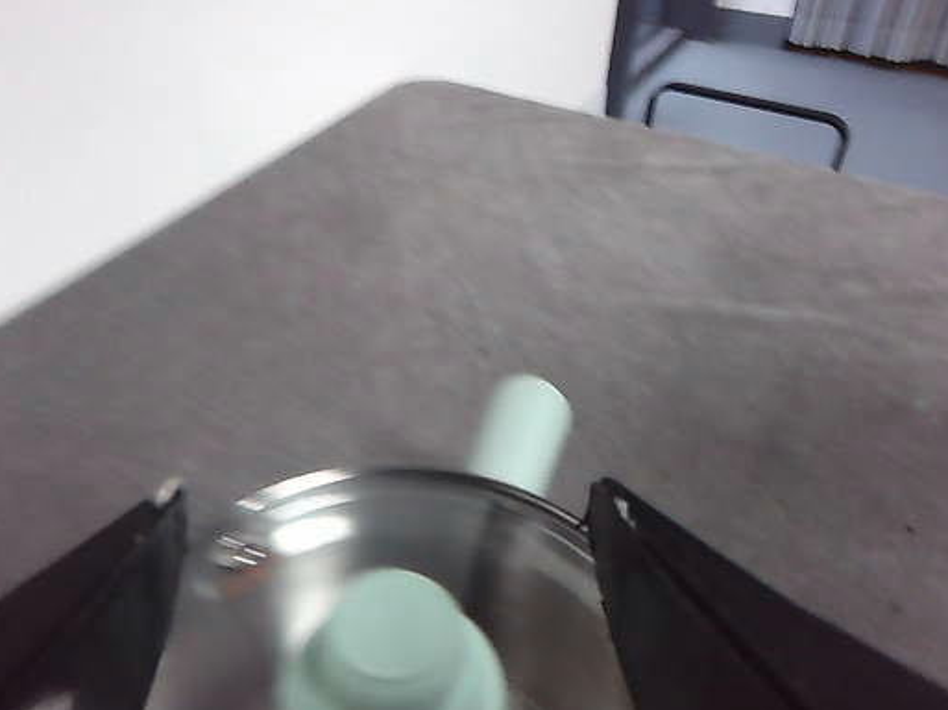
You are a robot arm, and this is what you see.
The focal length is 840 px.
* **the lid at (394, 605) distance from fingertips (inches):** 2.7
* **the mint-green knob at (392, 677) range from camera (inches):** 6.8
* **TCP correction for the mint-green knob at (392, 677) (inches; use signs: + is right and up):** [0.0, -2.4]
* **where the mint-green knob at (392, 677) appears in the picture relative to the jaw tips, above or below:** below
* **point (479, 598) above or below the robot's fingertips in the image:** below
